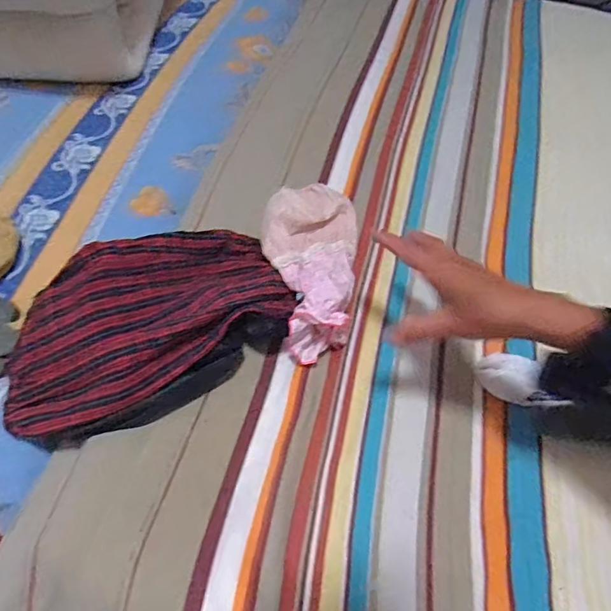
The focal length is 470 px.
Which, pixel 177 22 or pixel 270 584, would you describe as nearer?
pixel 270 584

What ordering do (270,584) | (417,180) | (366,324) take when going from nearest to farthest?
(270,584) → (366,324) → (417,180)

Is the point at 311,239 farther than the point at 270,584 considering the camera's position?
Yes

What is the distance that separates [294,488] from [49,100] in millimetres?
740

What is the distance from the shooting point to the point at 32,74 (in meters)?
0.818

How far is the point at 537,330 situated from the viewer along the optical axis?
345 mm

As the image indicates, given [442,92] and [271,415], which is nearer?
[271,415]

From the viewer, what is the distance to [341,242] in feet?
1.922

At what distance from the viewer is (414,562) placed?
422mm

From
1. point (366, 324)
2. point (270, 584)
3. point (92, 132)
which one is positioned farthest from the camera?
point (92, 132)

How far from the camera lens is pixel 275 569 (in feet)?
1.346

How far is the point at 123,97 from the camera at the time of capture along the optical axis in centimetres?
80.1

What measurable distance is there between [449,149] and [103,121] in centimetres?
54.9

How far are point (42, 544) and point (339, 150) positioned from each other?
0.585 metres

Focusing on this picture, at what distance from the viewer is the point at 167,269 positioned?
488mm

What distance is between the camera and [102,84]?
807 mm

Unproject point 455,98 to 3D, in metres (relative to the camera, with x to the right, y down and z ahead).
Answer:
(0.243, -0.336, 0.769)

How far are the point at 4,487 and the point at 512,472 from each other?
1.671 ft

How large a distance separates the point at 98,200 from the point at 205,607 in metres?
0.527

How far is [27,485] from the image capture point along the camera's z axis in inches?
18.91

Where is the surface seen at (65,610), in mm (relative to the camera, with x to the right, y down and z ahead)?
(-205, 260, 404)

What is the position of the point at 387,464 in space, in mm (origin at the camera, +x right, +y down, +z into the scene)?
(82, 160, 474)

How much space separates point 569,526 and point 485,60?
0.762 m
